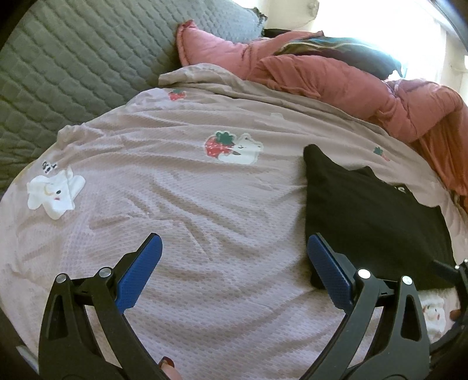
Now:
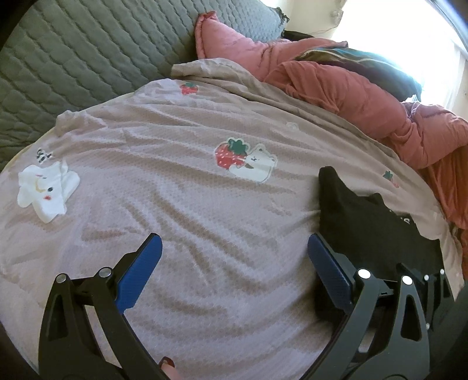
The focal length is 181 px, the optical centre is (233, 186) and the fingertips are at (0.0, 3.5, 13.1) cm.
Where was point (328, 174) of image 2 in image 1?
[312, 152]
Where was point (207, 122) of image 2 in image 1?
[195, 121]
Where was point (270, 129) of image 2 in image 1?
[254, 120]
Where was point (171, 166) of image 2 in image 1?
[165, 160]
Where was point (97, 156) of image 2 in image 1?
[99, 160]
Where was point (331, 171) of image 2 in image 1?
[314, 148]
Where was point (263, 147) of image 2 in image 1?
[248, 136]
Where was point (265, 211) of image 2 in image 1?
[253, 188]
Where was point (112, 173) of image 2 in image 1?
[114, 172]
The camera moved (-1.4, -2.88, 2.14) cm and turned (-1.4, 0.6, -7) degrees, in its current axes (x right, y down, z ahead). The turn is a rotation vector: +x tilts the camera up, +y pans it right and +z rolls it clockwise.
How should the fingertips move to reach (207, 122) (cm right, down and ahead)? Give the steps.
In image 1: (195, 121)
Lens distortion: too large to triangulate
Estimated depth ≈ 29.7 cm
Right of the camera ≈ -4.5 cm
Down from the camera ≈ -11.1 cm
From the fingertips = (right, down, depth) - fingertips = (-4.5, -11.1, 29.7) - (0.0, 3.5, 13.1) = (-4.5, -14.6, 16.6) cm
Between the fingers? no
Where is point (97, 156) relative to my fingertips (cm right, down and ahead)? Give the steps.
In image 1: (99, 160)
Lens distortion: too large to triangulate
Estimated depth ≈ 19.5 cm
Right of the camera ≈ -18.8 cm
Down from the camera ≈ -4.2 cm
From the fingertips = (right, down, depth) - fingertips = (-18.8, -4.2, 19.5) - (0.0, 3.5, 13.1) = (-18.8, -7.7, 6.4) cm
Between the fingers? no
